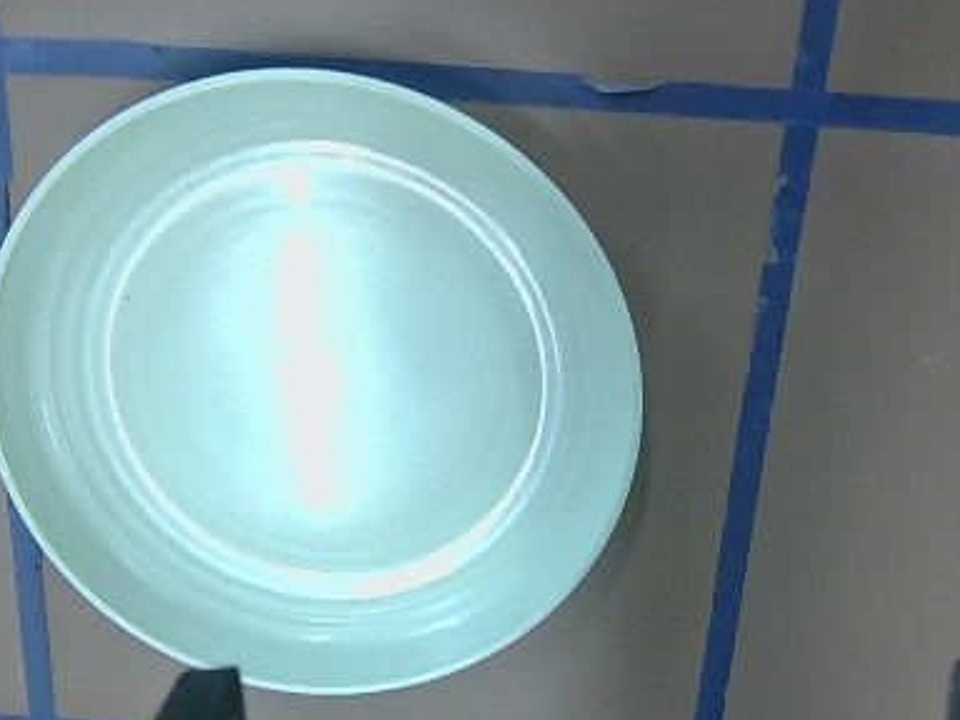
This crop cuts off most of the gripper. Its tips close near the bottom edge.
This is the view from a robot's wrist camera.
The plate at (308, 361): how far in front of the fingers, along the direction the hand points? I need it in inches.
8.2in.
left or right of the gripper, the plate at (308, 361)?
Left.
